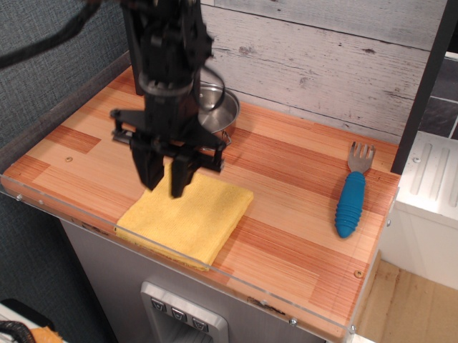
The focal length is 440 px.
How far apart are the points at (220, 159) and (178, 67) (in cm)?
8.8
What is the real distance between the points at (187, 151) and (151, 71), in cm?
7.5
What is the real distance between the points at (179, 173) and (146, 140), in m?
0.040
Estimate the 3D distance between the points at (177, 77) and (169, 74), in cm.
0.5
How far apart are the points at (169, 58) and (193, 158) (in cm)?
9.1
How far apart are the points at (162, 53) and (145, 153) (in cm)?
9.6
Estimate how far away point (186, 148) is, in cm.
36.0
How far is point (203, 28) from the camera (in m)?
0.306
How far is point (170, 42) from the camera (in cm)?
29.9
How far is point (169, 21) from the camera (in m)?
0.323
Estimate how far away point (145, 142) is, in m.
0.369
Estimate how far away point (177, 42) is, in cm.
30.0
